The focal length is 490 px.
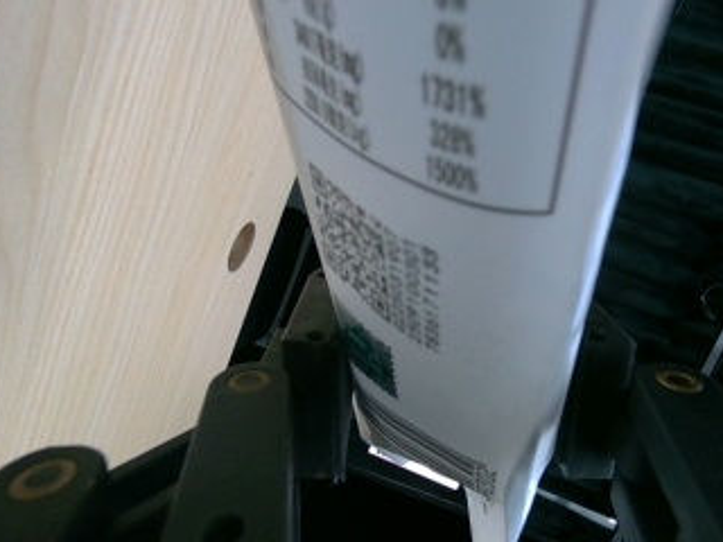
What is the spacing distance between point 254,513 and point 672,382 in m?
0.060

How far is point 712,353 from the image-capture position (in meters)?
1.696

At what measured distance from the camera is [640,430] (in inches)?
2.59

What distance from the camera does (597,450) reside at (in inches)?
3.10

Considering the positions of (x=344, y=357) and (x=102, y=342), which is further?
(x=102, y=342)

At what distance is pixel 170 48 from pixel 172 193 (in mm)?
86

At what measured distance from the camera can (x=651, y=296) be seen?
1701 mm

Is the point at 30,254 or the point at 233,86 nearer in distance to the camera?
the point at 30,254

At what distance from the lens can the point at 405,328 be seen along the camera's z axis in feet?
0.226

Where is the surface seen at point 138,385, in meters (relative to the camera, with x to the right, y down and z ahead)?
(-0.160, 0.083, 0.365)

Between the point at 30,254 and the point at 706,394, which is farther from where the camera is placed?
the point at 30,254

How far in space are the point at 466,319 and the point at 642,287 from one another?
192.0cm

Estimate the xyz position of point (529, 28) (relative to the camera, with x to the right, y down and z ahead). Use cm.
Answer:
(1.3, -1.9, 3.7)

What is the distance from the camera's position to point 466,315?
0.061 metres

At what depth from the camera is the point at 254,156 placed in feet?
1.305

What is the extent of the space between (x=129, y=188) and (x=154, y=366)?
0.169 meters

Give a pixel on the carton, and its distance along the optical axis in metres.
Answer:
[446, 170], 0.049 metres

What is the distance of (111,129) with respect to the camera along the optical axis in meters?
0.231
